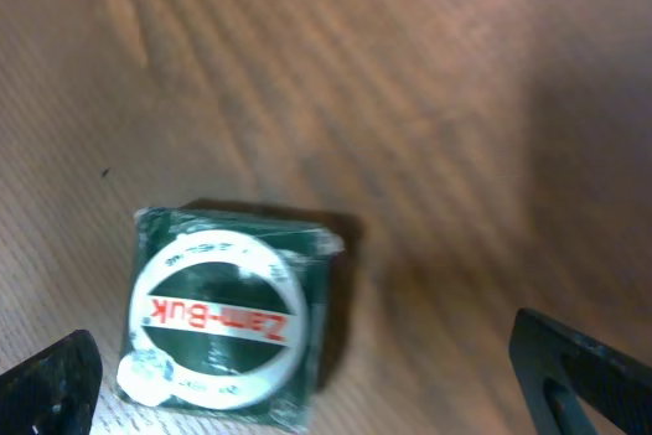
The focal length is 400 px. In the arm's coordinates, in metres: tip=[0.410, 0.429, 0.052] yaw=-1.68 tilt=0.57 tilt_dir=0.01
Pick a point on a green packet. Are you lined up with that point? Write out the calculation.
Green packet: at (221, 343)
Going straight down, the gripper lands at: (300, 337)
Offset right in the picture: about -0.025 m
Offset up in the picture: about -0.003 m
Picture right, in the arm's axes = (cos(yaw), sin(yaw)) = (cos(-1.68), sin(-1.68)) = (-0.109, -0.994)
Picture up, in the arm's axes = (-sin(yaw), cos(yaw)) = (0.994, -0.109)
Move = offset right * picture right + offset up * picture up = -0.025 * (-0.109, -0.994) + (-0.003) * (0.994, -0.109) = (0.000, 0.025) m
New position = tip + move = (0.410, 0.429) + (0.000, 0.025) = (0.410, 0.454) m
Distance to move = sqrt(0.000^2 + 0.025^2) = 0.025 m
Lined up (within 0.02 m)? 0.025 >= 0.02, so no
